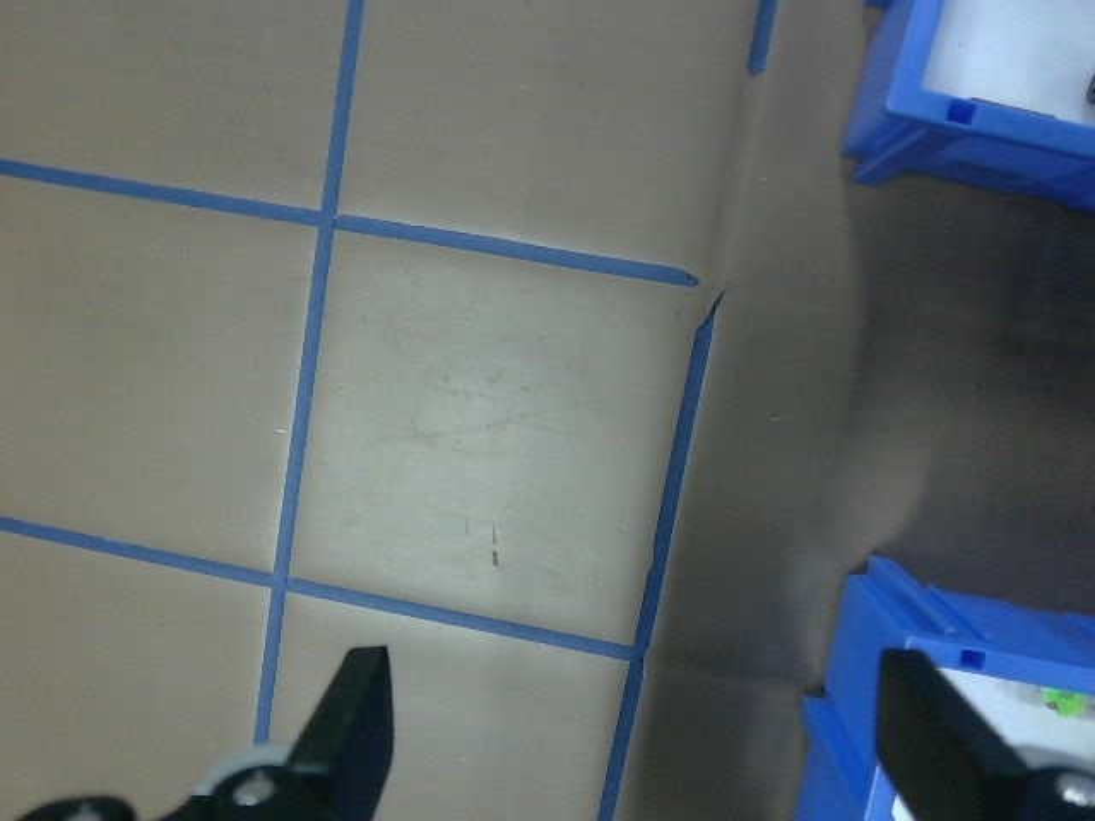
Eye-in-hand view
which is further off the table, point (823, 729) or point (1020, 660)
point (1020, 660)

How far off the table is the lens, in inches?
18.9 inches

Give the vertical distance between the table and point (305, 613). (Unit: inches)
0.0 inches

